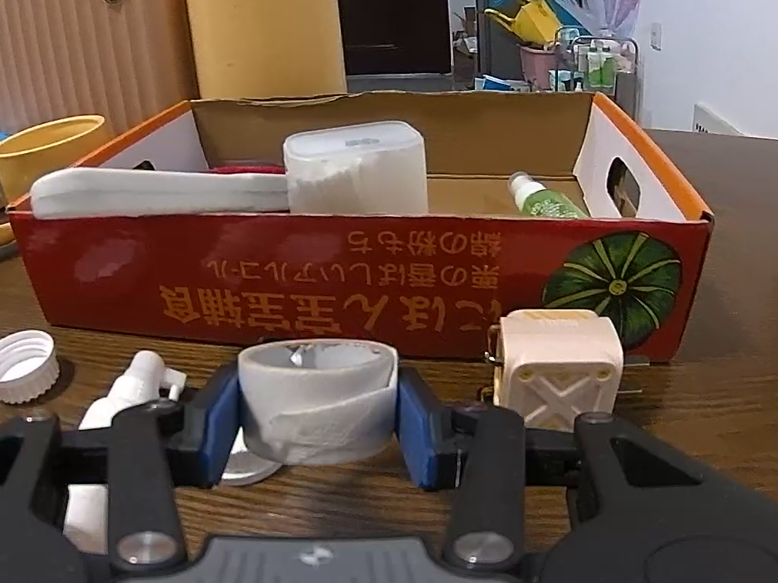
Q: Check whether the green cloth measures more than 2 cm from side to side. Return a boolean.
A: Not in this picture.
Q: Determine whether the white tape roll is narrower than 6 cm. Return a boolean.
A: True
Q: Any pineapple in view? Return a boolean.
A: False
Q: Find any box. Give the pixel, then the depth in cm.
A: (355, 291), 23.3 cm
